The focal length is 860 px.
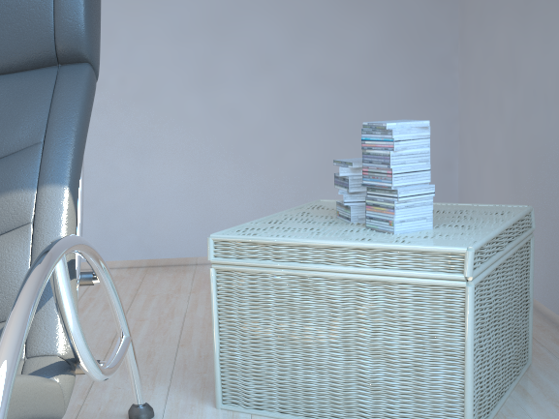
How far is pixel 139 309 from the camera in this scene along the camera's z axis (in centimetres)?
362

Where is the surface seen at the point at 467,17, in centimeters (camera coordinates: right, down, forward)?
(90, -92, 425)

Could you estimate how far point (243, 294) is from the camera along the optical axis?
7.73ft

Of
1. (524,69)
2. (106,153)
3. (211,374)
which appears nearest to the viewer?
(211,374)

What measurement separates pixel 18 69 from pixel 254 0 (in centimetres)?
251

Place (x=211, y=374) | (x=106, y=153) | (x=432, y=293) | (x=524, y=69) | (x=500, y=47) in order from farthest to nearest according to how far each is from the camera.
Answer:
(x=106, y=153) > (x=500, y=47) > (x=524, y=69) > (x=211, y=374) > (x=432, y=293)

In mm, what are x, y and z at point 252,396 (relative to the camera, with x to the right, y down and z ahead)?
(-76, 526, 2391)

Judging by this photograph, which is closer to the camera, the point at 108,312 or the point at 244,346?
the point at 244,346

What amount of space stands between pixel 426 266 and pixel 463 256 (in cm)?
10

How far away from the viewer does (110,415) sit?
7.94 ft

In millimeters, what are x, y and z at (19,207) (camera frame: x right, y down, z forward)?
(-542, -4, 1773)

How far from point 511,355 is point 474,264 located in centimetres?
50

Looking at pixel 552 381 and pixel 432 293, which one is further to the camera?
pixel 552 381

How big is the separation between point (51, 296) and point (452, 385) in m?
1.02

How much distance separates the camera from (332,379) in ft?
7.43

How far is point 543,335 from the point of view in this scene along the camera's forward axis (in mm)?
3060

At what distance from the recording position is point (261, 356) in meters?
2.37

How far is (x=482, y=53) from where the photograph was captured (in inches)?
158

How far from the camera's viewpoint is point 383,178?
230 centimetres

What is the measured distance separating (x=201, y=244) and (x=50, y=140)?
2678mm

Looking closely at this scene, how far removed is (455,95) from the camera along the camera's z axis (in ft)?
14.6

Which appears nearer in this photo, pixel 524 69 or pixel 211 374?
pixel 211 374

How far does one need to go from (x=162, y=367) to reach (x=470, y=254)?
1232 millimetres
